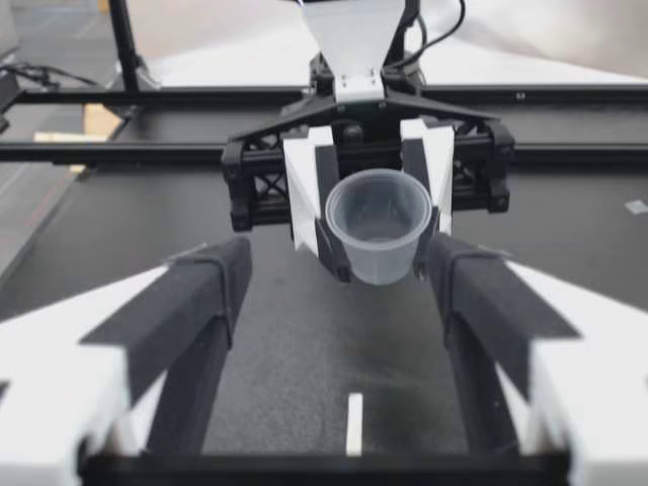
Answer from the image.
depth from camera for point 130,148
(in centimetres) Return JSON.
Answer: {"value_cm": 76.5}
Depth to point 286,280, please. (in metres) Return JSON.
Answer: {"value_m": 0.562}
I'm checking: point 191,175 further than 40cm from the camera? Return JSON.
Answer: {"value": true}
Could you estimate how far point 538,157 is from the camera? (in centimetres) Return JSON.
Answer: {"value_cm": 74.1}
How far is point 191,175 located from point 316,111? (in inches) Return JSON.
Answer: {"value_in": 17.0}
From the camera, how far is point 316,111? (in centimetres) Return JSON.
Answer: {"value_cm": 33.2}
